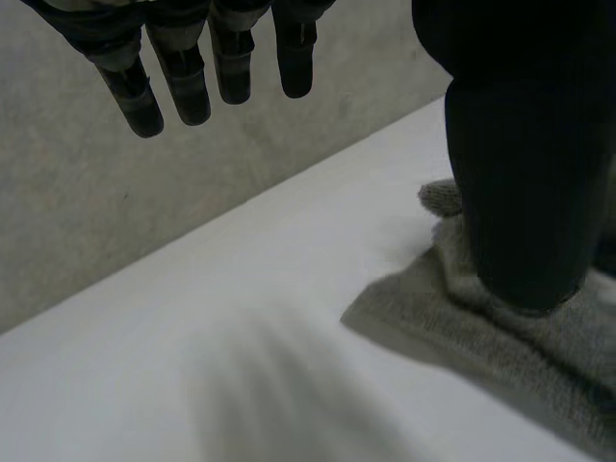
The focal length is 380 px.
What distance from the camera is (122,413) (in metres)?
0.331

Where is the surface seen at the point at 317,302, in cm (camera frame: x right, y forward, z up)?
(0.8, 36.9, -6.7)

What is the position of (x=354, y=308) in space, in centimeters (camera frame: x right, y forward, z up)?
(4.2, 34.5, -6.8)

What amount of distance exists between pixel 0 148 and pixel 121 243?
19.9 cm

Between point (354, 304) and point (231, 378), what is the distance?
126 millimetres

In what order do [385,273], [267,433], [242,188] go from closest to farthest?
[267,433]
[385,273]
[242,188]

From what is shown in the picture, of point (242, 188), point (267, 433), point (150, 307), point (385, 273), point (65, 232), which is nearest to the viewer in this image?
point (267, 433)

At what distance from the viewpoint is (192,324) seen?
0.410m

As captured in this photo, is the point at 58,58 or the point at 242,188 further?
the point at 242,188

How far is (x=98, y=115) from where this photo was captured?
54.4cm

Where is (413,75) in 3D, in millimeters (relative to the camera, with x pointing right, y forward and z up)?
(219, 788, 333)

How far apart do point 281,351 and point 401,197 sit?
259 mm

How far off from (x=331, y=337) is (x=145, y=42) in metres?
0.506

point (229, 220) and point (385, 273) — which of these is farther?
point (229, 220)

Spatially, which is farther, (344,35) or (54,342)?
(344,35)

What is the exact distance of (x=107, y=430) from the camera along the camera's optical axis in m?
0.319

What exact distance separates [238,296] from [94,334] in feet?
0.640

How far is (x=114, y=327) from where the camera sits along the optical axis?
459mm

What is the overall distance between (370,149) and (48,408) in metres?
0.591

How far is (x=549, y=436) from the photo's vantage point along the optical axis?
213 millimetres

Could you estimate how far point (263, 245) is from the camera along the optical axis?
50.5 centimetres

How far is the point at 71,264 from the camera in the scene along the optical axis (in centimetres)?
57.3

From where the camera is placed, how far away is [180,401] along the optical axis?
0.322m
